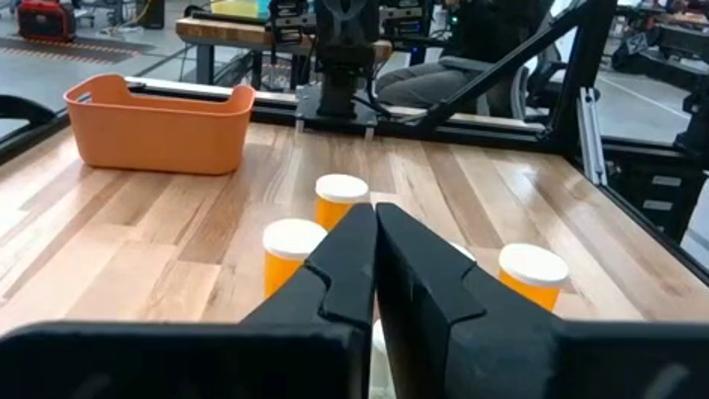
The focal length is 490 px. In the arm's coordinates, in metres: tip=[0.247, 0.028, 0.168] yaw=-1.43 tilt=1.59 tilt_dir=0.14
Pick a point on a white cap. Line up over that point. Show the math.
White cap: pixel (533, 265)
Where the gripper would land: below the image
Offset right in the image ≈ 0.135 m
Offset up in the image ≈ 0.190 m
Image right, in the arm's axes = (cos(yaw), sin(yaw)) = (cos(-1.43), sin(-1.43)) = (0.140, -0.990)
Image up, in the arm's axes = (-sin(yaw), cos(yaw)) = (0.990, 0.140)
Move = offset right × image right + offset up × image up = 0.135 × (0.140, -0.990) + 0.190 × (0.990, 0.140) = (0.207, -0.107) m
New position = tip + move = (0.247, 0.028) + (0.207, -0.107) = (0.454, -0.079) m
Distance to move = √(0.207² + (-0.107)²) = 0.233 m
Already lined up (within 0.02 m)? 0.233 ≥ 0.02, so no
